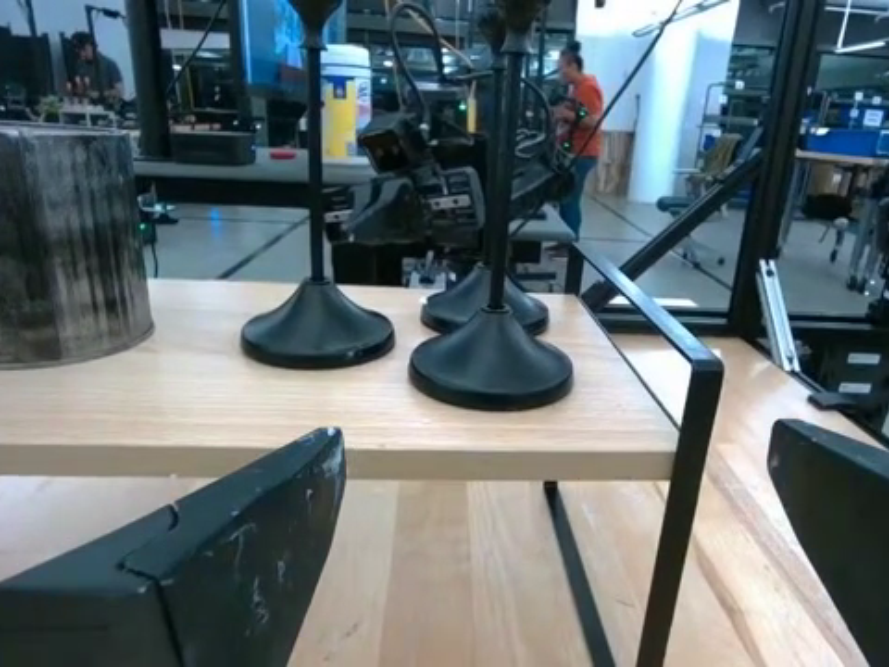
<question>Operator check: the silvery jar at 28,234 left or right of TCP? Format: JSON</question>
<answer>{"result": "left"}</answer>
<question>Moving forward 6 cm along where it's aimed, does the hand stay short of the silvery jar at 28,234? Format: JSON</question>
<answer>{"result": true}</answer>
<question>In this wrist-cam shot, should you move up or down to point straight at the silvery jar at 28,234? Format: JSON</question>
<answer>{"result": "up"}</answer>
